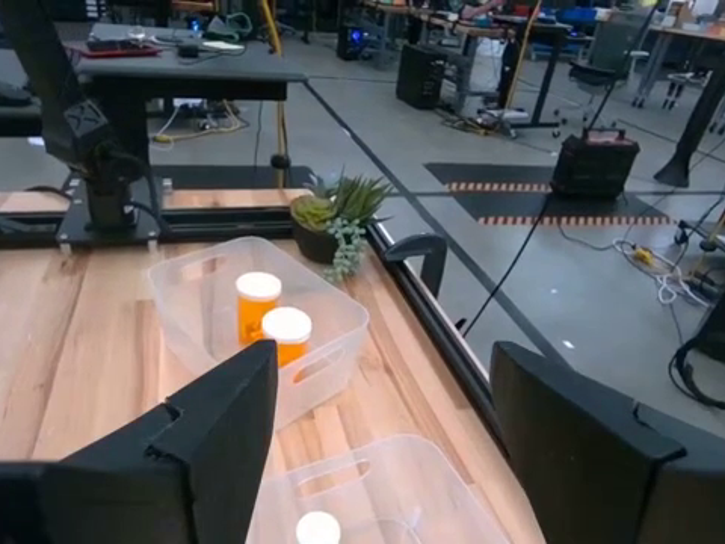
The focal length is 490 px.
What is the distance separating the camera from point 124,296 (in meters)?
0.56

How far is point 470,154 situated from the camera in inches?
155.17

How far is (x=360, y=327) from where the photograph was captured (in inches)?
18.57

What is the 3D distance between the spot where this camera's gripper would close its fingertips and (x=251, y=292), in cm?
39.1

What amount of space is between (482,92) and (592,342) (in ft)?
11.86

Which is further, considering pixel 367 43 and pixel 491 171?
pixel 367 43

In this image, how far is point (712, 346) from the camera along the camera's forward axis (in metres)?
1.95

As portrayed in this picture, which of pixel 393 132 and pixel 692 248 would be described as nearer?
pixel 692 248

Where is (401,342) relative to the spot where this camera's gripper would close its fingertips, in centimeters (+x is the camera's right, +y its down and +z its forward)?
(3.7, 6.1, 45.1)

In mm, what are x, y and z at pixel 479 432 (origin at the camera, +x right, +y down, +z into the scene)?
(109, 151, 463)

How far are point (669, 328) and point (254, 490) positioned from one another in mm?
2529

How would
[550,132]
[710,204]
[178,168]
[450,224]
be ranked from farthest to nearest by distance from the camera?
[550,132]
[710,204]
[178,168]
[450,224]

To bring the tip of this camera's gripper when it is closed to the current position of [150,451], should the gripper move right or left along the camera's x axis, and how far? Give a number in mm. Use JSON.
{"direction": "left", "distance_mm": 32}

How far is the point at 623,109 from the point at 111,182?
599.6cm

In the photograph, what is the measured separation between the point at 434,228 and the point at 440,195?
509mm

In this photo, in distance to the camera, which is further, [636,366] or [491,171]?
[491,171]

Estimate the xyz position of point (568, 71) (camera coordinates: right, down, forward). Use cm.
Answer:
(228.4, -222.3, 552.1)

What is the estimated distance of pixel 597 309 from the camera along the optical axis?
2.26 metres

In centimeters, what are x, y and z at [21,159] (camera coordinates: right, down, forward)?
(-195.0, -64.5, 271.6)

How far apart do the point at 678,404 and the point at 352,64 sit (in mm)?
5525

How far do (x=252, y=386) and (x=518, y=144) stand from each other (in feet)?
15.42

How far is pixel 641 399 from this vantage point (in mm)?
1783

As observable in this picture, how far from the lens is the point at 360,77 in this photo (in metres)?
5.81

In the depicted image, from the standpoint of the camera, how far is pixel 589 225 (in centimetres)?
305.8

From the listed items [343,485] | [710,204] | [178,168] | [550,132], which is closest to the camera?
[343,485]

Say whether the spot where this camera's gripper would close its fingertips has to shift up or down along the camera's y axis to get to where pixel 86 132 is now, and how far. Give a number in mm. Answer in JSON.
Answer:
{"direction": "up", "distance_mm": 177}

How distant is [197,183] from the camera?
2.83 meters
